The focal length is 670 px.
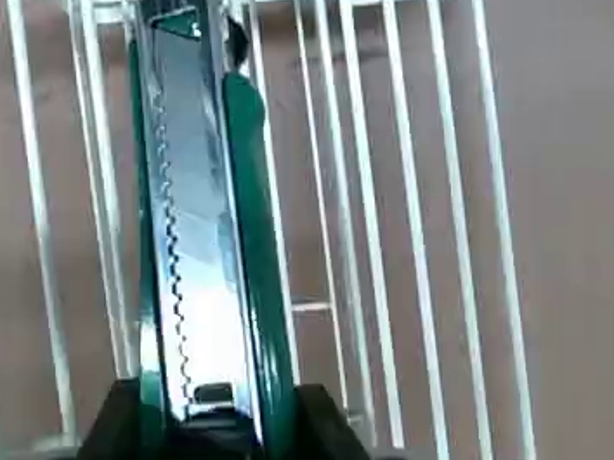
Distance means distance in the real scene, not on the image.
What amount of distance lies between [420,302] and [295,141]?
9.2 centimetres

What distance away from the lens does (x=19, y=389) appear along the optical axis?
1.067ft

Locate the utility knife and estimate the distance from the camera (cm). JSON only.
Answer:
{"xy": [200, 257], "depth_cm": 14.2}

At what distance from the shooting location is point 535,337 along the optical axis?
12.96 inches

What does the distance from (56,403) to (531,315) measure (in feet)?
0.760

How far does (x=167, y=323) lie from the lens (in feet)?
0.459

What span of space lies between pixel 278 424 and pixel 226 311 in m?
0.024

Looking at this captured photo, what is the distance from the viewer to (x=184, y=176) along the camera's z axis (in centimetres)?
14.3

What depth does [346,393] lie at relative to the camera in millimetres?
328

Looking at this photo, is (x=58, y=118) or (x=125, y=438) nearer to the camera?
(x=125, y=438)

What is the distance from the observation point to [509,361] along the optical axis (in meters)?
0.330

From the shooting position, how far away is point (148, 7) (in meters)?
0.147

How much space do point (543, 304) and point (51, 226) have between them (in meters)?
0.237

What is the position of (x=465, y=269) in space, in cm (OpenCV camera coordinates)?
(7.3, 1.8, 32.0)

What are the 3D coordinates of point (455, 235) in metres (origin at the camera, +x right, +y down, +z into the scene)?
(0.069, 0.002, 0.321)

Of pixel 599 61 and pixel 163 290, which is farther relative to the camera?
pixel 599 61

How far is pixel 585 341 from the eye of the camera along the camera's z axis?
33.0 cm

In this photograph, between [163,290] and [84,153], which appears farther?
[84,153]
